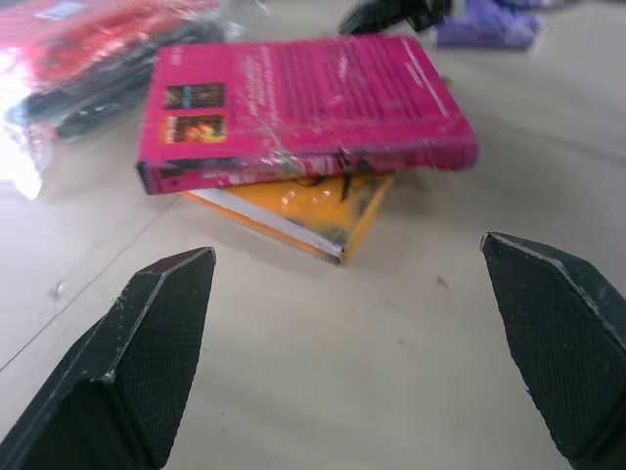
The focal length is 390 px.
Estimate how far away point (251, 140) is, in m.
0.233
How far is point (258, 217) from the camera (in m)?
0.230
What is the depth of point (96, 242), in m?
0.238
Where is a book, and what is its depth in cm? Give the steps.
Position in the image: (331, 107)
Opposite edges: (145, 121), (451, 97)
Apparent span = √((451 − 145)² + (121 − 97)²) = 307 px
Real span ≈ 20.5 cm
Depth = focal length × real span / apparent span = 390 × 20.5 / 307 = 26.0 cm
